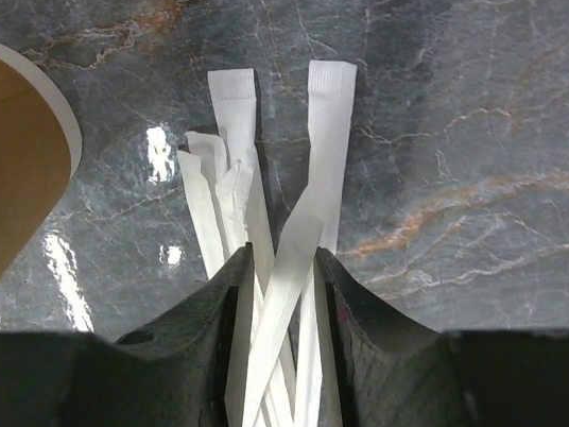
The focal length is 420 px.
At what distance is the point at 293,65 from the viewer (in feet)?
0.417

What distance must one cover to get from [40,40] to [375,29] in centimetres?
10.6

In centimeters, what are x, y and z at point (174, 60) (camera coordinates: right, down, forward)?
(-3.5, -4.9, 13.1)

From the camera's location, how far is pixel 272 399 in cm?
21.5

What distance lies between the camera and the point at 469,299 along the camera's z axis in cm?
17.6

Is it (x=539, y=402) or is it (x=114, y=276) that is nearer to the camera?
(x=539, y=402)

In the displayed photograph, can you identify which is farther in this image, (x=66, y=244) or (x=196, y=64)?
(x=66, y=244)

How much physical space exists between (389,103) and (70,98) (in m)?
0.108

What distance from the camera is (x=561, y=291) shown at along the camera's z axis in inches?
6.63

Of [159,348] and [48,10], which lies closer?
[159,348]

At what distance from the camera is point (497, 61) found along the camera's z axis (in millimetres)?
120

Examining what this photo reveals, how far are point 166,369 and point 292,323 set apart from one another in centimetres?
15.0

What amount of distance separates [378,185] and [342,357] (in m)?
0.086

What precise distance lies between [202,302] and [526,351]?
73 millimetres

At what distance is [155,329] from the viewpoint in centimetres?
8.0

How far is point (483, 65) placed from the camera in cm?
12.1

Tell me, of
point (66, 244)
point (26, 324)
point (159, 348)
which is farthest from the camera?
point (26, 324)

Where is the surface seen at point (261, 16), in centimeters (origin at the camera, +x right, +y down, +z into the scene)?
(-0.7, -5.8, 12.0)

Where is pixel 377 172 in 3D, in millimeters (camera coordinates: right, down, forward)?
(33, -14, 146)

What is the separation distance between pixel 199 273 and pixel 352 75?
107mm

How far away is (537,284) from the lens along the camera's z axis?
6.59 inches

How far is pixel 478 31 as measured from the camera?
0.116 meters

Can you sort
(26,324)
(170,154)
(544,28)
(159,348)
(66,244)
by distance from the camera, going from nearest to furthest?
(159,348) → (544,28) → (170,154) → (66,244) → (26,324)
